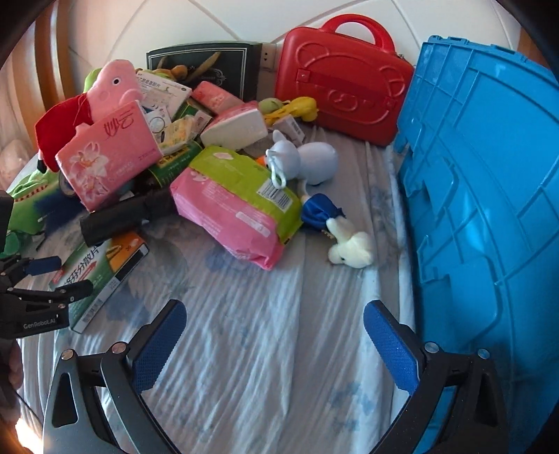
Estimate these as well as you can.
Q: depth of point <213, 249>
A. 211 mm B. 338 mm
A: A.
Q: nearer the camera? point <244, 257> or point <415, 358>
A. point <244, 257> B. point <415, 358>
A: B.
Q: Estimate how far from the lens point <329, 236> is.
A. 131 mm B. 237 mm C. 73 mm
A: B.
